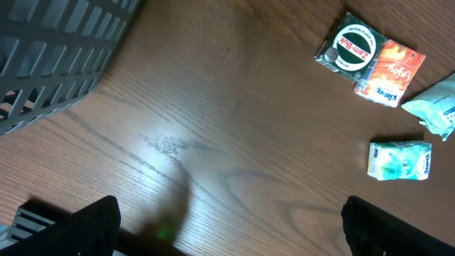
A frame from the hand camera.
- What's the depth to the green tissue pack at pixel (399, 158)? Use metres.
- 0.318 m
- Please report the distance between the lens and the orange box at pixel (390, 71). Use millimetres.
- 290 mm
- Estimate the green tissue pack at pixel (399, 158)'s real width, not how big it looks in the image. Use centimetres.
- 5.3 cm
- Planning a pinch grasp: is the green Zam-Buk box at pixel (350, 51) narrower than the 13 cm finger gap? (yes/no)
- yes
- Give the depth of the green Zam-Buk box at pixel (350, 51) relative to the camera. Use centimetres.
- 28.9 cm
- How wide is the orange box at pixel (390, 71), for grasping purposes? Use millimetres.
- 50 mm
